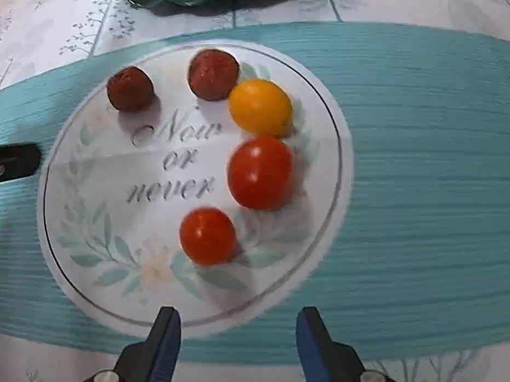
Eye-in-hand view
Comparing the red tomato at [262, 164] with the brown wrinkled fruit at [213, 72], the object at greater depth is the brown wrinkled fruit.
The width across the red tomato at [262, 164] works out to 3 centimetres.
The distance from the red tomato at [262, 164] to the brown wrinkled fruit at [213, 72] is 7 centimetres.
